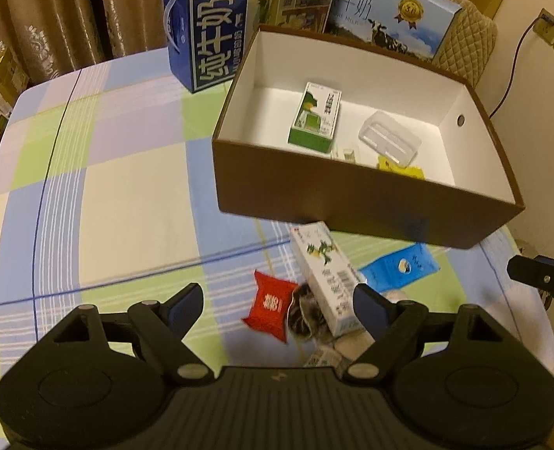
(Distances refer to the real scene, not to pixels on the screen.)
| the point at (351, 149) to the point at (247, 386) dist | 346 mm. |
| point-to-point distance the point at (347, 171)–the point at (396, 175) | 43 mm. |
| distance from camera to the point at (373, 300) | 118 mm. |
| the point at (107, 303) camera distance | 264 mm. |
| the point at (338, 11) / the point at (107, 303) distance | 603 mm. |
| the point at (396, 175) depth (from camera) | 230 mm. |
